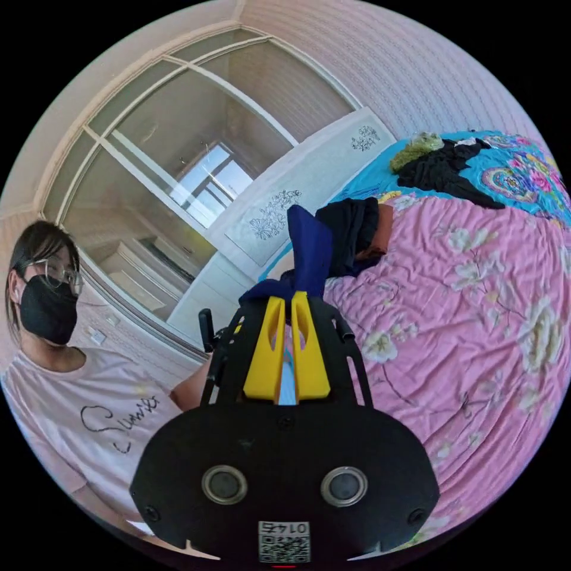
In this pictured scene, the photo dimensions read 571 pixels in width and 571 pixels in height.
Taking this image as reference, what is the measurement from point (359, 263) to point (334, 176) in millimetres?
916

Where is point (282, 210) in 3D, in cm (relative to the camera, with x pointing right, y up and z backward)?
(-0.6, 54.3, -106.1)

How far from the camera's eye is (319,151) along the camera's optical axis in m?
0.964

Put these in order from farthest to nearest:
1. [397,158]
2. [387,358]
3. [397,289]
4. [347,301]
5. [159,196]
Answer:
[159,196] > [397,158] > [347,301] > [397,289] > [387,358]

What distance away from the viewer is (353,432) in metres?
0.039

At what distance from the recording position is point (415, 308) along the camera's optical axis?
32.0 centimetres

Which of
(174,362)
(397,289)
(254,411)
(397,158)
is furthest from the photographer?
(174,362)

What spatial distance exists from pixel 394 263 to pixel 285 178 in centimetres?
94.2

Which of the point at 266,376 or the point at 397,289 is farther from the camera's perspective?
the point at 397,289

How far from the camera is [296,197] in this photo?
1.046m

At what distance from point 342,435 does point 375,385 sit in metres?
0.339

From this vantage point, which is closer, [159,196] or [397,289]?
[397,289]

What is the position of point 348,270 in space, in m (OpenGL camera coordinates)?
(0.220, 0.068, -0.543)

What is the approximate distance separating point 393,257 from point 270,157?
1214mm

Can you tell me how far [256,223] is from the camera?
41.50 inches

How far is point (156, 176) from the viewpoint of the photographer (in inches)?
32.37

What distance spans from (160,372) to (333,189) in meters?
1.944

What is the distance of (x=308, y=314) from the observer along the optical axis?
9.5 centimetres

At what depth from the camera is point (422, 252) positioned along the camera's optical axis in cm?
37.6

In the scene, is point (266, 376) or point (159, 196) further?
point (159, 196)

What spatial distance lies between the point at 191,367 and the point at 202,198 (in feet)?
4.798

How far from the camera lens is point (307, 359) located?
71 millimetres

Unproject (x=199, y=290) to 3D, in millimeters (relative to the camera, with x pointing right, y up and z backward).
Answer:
(-683, 3, -1258)
